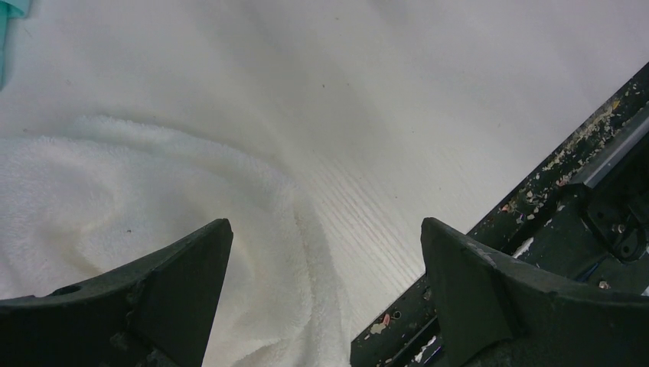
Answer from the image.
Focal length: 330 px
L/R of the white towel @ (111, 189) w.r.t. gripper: left
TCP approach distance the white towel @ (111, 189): 27 millimetres
